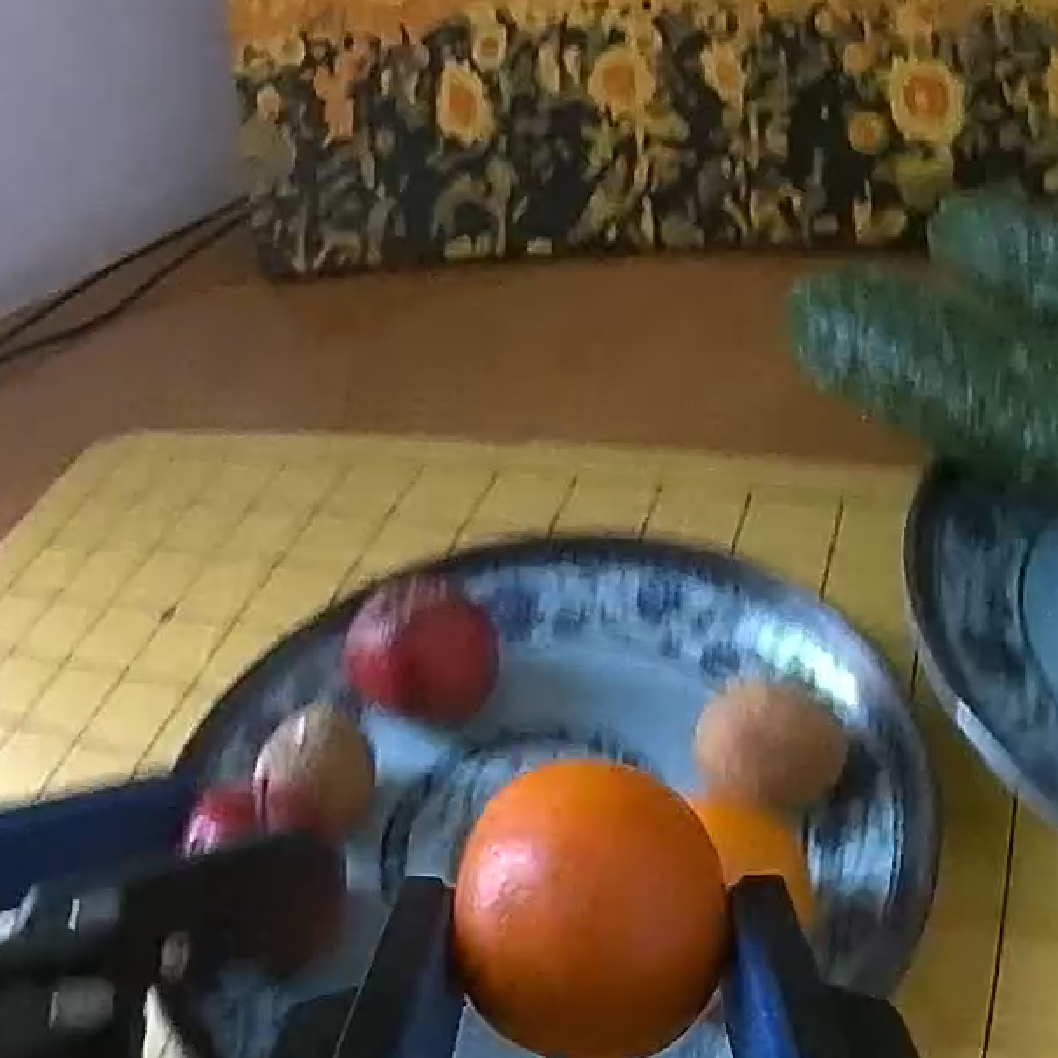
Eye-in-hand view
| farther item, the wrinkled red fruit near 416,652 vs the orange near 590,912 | wrinkled red fruit |
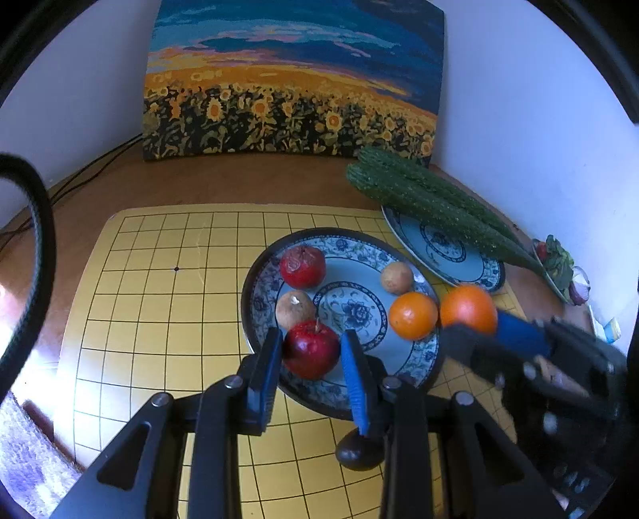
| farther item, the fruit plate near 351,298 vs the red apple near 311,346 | fruit plate |
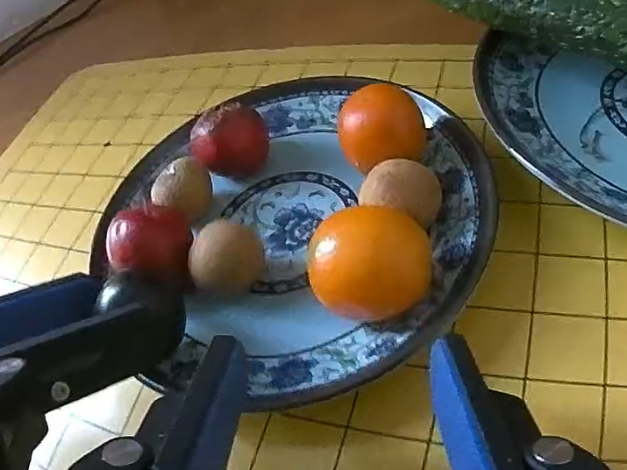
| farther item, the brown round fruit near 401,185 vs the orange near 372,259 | brown round fruit |
